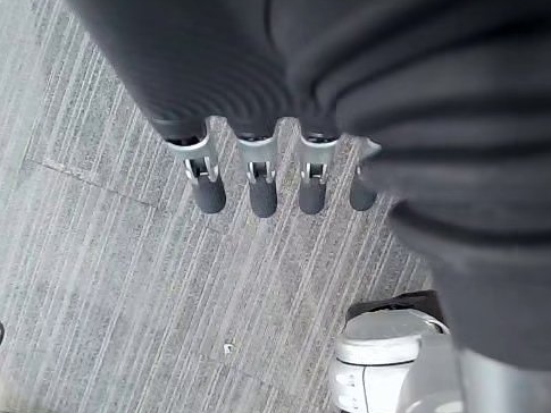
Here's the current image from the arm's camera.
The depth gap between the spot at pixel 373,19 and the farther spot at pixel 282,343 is 50.9 centimeters.
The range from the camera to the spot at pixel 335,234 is 55.7 centimeters.
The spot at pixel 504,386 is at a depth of 10.2 centimeters.
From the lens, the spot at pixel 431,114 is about 7.0 centimeters away.
